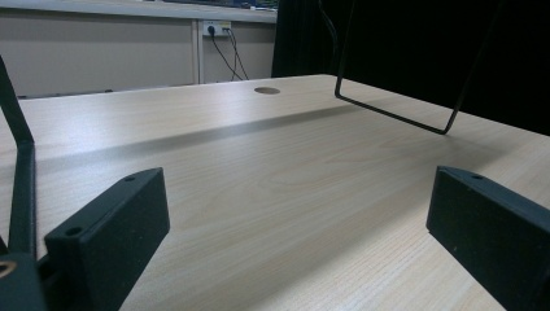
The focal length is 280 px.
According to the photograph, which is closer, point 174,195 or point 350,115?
point 174,195

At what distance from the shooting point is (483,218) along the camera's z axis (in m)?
0.076

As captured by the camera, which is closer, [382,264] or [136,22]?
[382,264]

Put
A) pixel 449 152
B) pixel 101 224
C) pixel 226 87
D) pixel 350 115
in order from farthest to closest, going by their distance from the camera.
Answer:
pixel 226 87, pixel 350 115, pixel 449 152, pixel 101 224

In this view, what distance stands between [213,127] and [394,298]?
0.940 ft

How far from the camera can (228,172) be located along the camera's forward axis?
0.273 metres

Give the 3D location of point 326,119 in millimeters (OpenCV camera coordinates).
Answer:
(80, -57, 442)

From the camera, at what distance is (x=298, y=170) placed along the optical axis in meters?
0.290

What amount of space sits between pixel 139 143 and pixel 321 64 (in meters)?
1.417

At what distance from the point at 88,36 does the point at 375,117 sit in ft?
4.478

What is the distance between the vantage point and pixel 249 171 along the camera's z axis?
280 mm

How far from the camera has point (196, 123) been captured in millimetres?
381

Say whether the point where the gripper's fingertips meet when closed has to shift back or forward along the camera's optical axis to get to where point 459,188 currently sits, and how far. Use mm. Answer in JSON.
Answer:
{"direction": "back", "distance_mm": 29}

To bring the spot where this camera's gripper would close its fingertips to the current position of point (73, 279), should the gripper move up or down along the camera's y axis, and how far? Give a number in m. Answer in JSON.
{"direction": "down", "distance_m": 0.018}

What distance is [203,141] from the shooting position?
1.091 feet

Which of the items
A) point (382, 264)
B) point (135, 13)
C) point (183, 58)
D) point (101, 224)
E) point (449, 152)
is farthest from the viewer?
point (183, 58)

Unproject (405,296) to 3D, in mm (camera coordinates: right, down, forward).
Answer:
(76, 82, 163)

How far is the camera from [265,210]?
0.225 metres

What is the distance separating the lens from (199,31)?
1514 millimetres

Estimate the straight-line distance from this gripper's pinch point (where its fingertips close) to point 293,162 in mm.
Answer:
191

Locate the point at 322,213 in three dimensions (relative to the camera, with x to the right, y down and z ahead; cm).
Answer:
(3.8, 4.7, 22.9)

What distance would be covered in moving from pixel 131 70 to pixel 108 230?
5.169ft

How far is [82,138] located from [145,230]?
0.982 feet

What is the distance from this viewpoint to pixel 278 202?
236 mm

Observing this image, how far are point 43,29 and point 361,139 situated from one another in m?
1.434

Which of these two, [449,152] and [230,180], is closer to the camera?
[230,180]

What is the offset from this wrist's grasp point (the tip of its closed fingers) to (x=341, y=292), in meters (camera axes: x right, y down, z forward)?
(0.029, 0.072, 0.049)
